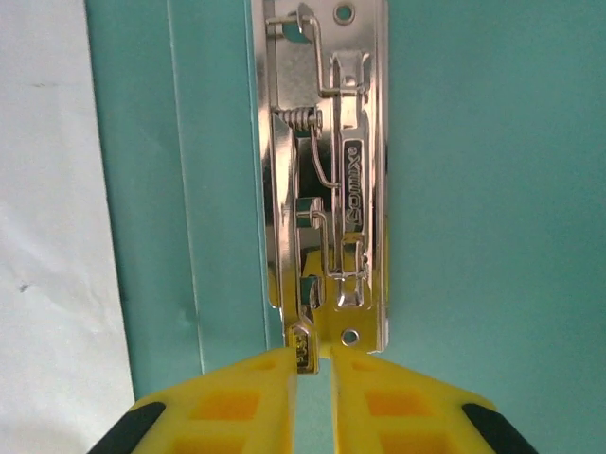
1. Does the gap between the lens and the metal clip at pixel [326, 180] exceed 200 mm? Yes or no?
no
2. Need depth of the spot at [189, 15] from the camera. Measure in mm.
95 mm
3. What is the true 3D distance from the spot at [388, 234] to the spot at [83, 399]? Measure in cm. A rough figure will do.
10 cm
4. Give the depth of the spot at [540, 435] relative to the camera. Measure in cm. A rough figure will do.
12 cm
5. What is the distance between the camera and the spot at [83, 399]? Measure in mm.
110 mm
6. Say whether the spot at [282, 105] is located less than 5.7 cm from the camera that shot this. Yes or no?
no
